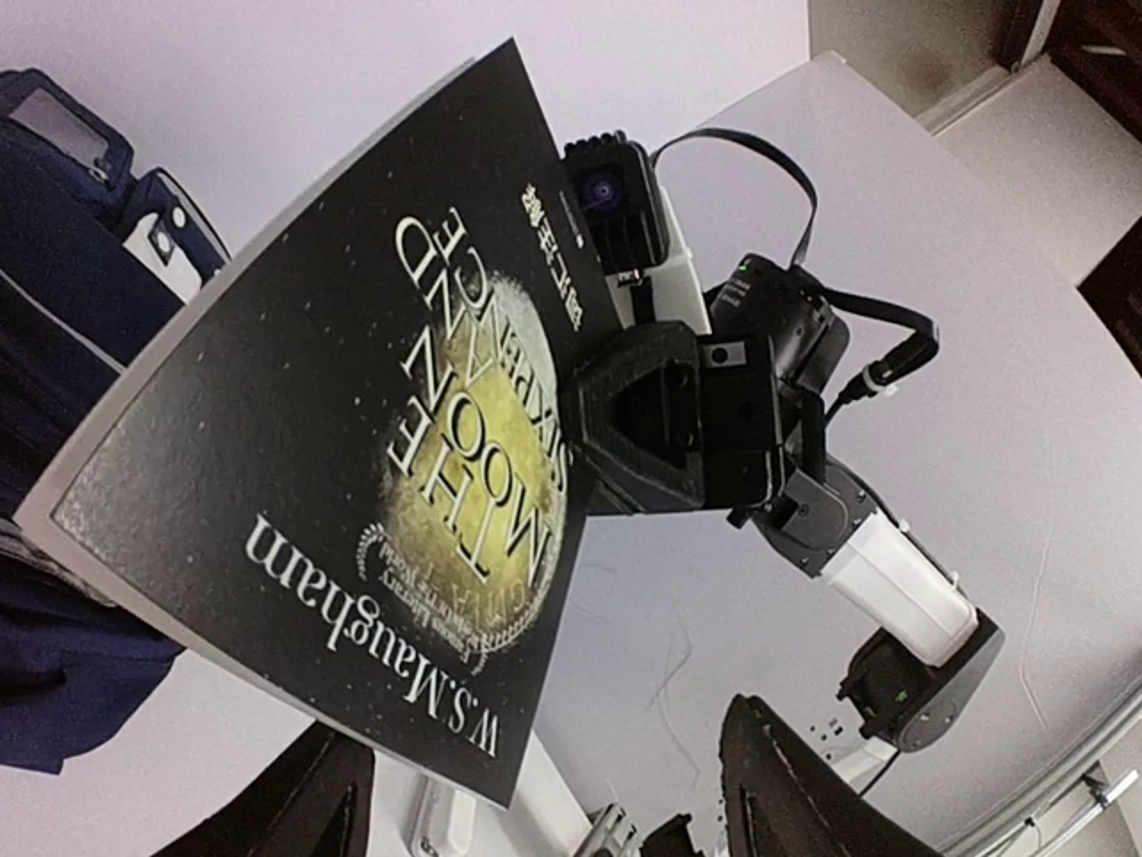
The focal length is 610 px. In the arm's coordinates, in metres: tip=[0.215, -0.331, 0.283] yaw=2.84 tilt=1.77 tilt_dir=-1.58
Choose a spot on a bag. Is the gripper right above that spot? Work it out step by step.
Bag: at (81, 234)
Where the gripper would land: (468, 770)
Offset right in the image ≈ -0.256 m
Offset up in the image ≈ 0.164 m
Image right, in the arm's axes = (cos(yaw), sin(yaw)) = (cos(2.84), sin(2.84)) = (-0.955, 0.297)
Image up, in the arm's axes = (-sin(yaw), cos(yaw)) = (-0.297, -0.955)
Move = offset right × image right + offset up × image up = -0.256 × (-0.955, 0.297) + 0.164 × (-0.297, -0.955) = (0.196, -0.233) m
New position = tip + move = (0.215, -0.331) + (0.196, -0.233) = (0.411, -0.564) m
Distance to move = √(0.196² + (-0.233)²) = 0.304 m
Lined up (within 0.02 m)? 0.304 ≥ 0.02, so no
